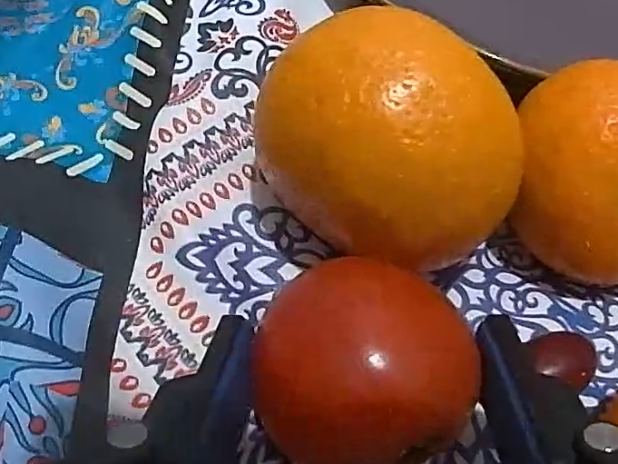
Point to the dark red grape, then give the depth in centimeters.
x=563, y=360, 12.7 cm
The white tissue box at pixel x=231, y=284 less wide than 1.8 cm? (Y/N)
This image doesn't seem to have a white tissue box in it.
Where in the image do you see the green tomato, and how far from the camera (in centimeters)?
I don't see any green tomato in this image.
